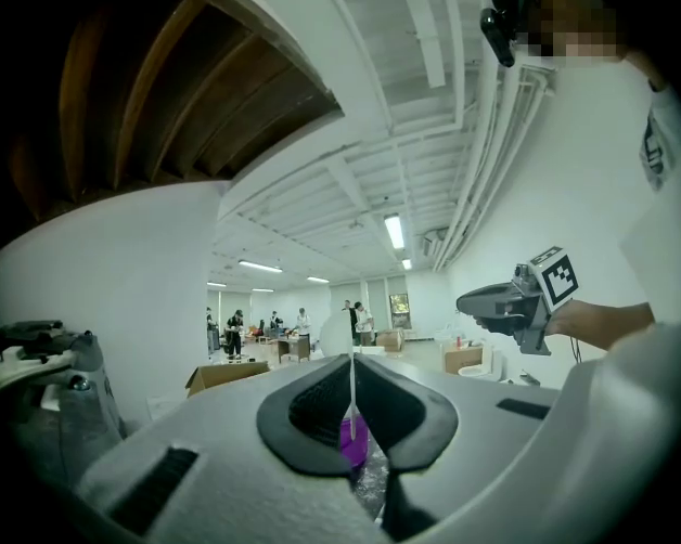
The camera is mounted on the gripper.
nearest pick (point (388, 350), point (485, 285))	point (485, 285)
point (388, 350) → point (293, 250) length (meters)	3.92
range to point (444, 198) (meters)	2.01
